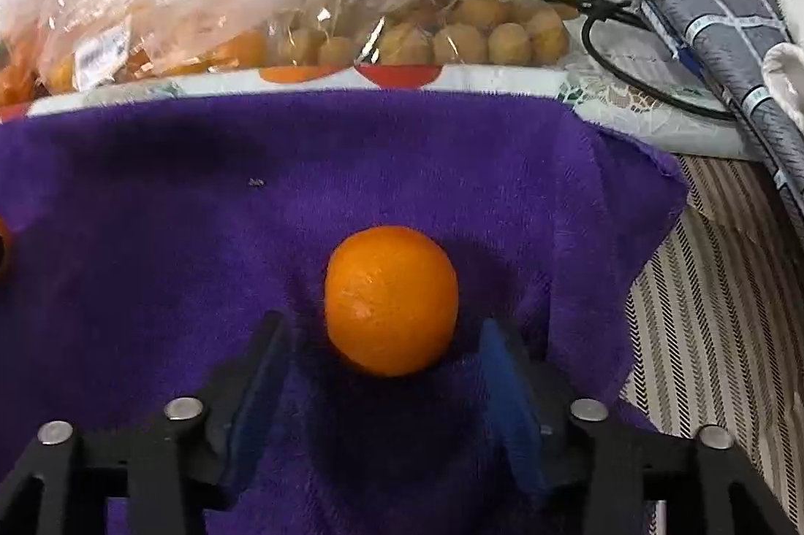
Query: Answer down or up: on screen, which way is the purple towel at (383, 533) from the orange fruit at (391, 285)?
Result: down
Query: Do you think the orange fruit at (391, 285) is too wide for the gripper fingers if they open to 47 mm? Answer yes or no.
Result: No
